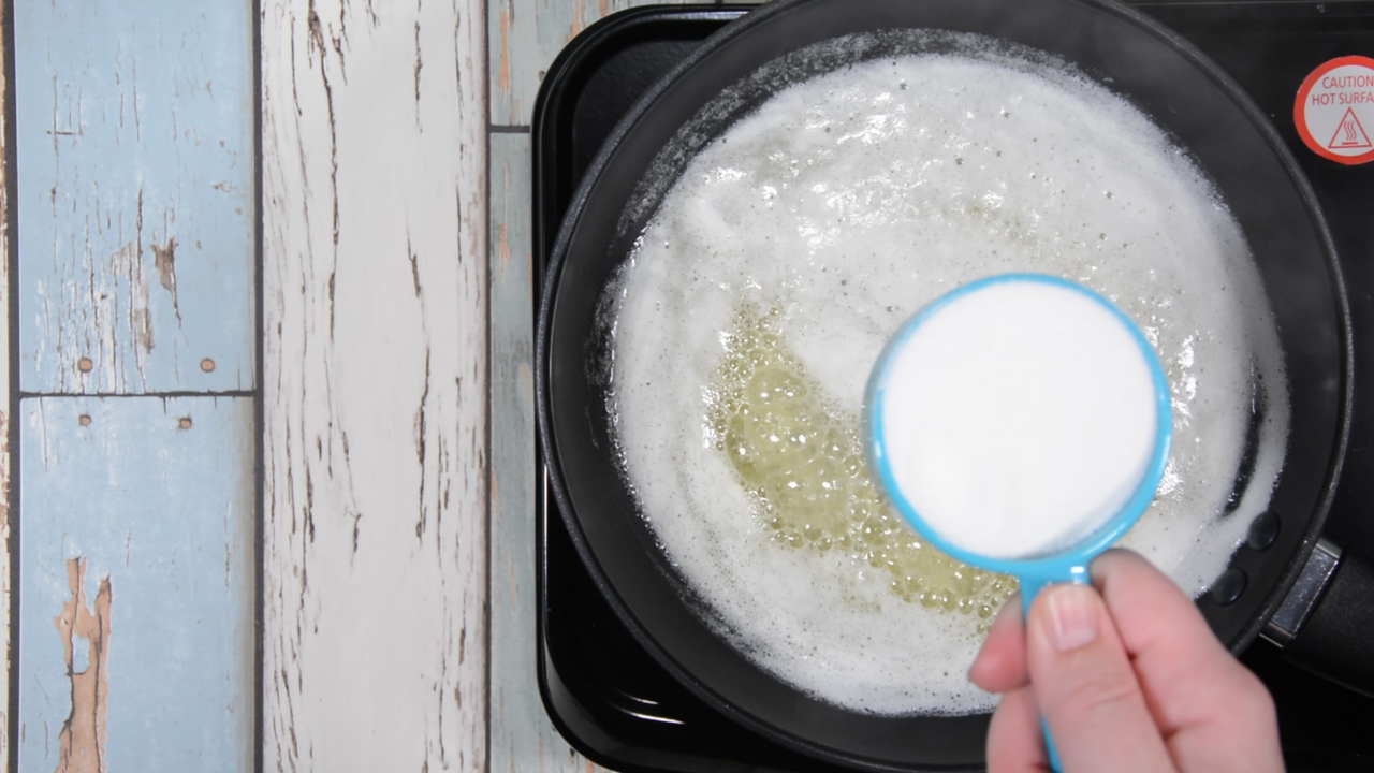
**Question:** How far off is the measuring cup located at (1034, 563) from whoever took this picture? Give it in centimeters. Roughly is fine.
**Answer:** 29

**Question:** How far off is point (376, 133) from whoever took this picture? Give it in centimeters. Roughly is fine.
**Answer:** 44

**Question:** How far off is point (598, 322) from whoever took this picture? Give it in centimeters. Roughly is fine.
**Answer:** 38

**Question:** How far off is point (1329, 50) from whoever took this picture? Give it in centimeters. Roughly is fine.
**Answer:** 40

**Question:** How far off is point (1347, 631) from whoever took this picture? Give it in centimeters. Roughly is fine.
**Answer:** 36

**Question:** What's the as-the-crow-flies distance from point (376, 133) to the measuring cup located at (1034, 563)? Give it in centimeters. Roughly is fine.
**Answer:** 30

